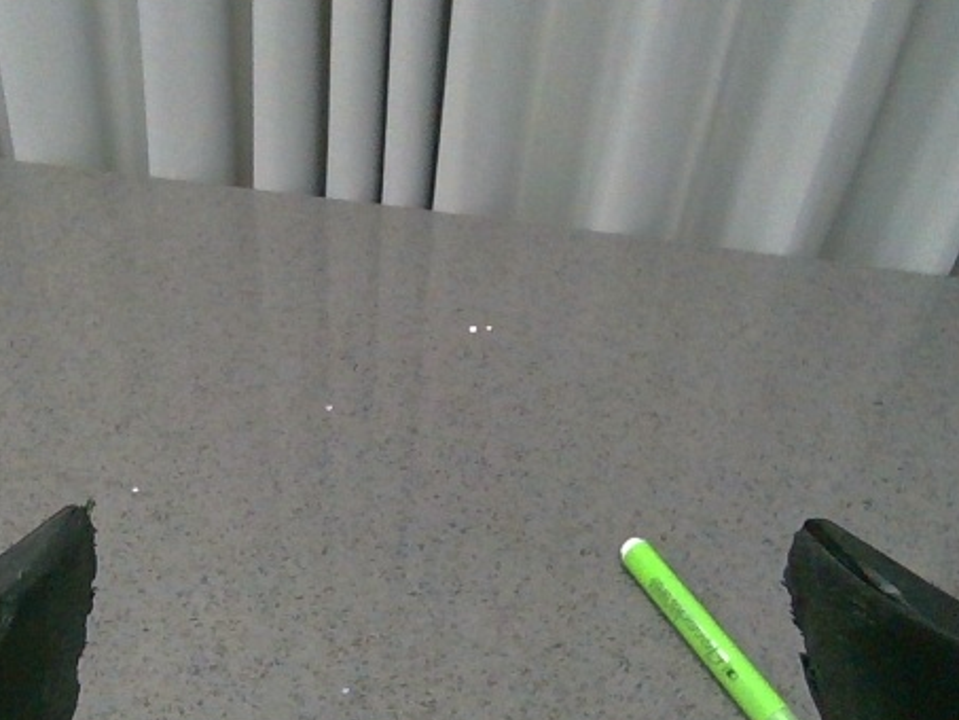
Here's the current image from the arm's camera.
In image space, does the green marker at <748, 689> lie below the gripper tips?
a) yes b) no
a) yes
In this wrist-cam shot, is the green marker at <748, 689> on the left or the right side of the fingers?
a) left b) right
b) right
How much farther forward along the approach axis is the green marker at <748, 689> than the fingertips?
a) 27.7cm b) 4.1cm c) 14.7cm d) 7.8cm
c) 14.7cm
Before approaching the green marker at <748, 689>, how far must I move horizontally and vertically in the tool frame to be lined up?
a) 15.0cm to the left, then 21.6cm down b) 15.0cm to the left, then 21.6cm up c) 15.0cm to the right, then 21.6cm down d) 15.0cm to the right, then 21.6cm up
c) 15.0cm to the right, then 21.6cm down
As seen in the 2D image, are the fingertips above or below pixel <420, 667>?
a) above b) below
a) above
